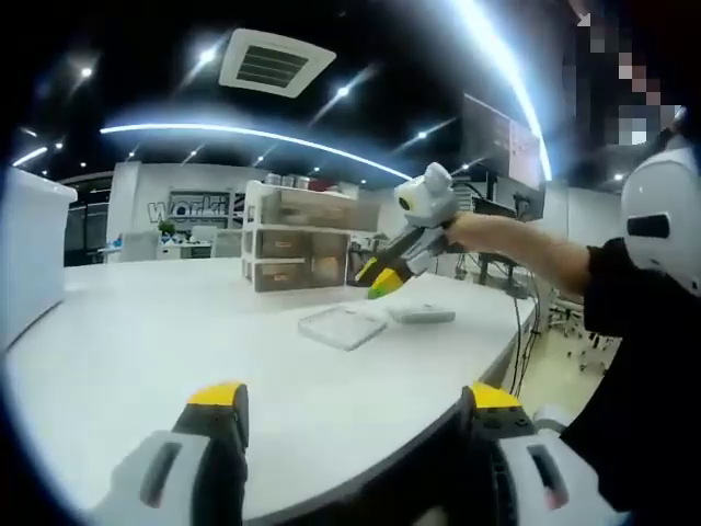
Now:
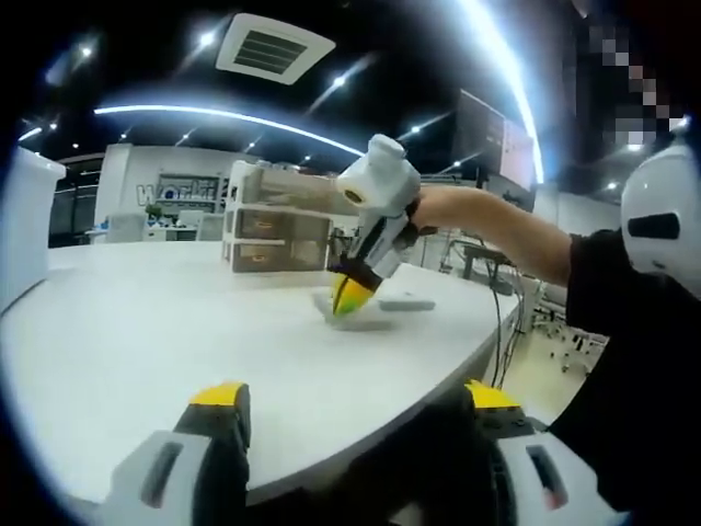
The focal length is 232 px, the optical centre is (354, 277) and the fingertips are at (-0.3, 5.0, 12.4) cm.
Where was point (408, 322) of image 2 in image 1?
[429, 333]
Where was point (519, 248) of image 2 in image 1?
[540, 262]
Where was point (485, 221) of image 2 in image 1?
[508, 240]
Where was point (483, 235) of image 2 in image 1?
[506, 251]
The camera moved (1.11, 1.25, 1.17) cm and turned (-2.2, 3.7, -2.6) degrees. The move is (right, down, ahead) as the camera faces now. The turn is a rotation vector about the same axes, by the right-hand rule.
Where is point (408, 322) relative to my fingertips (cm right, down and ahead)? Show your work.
Same point in image 1: (429, 333)
Lens distortion: small
Corrected for the turn = (429, 333) rotated by (2.2, -3.7, 2.6) degrees = (410, 326)
Disparity in y = 326 - 322 = 4 px, too small to triangulate
Depth by eye ≈ 32.3 cm
Right of the camera ≈ 7.6 cm
Down from the camera ≈ 6.4 cm
Offset = (right, down, depth) - fingertips = (7.6, 6.4, 32.3) - (-0.3, 5.0, 12.4) = (7.9, 1.4, 19.9) cm
Would the fingertips close on that exact spot? no
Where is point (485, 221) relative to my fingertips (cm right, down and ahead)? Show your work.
Same point in image 1: (508, 240)
Lens distortion: too large to triangulate
Depth by eye ≈ 24.1 cm
Right of the camera ≈ 15.7 cm
Down from the camera ≈ -6.7 cm
Offset = (right, down, depth) - fingertips = (15.7, -6.7, 24.1) - (-0.3, 5.0, 12.4) = (16.0, -11.7, 11.7) cm
Would the fingertips close on that exact spot? no
